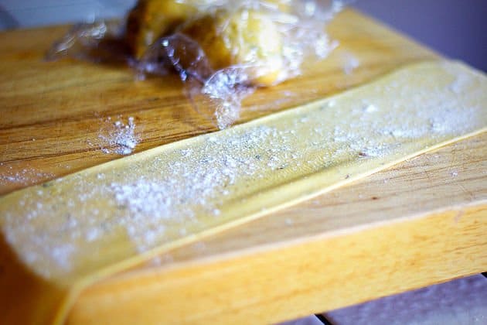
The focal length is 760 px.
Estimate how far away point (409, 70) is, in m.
0.598
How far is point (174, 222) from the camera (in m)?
0.415
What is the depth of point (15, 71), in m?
0.580
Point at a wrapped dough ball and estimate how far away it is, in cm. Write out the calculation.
Location: (240, 42)
Edge pixels: (190, 22), (283, 63)
Apparent size = sqrt((283 - 190)**2 + (63 - 22)**2) = 102 px
True size ~ 7.5 cm
Distance = focal length * true size / apparent size = 760 * 7.5 / 102 = 55.9 cm
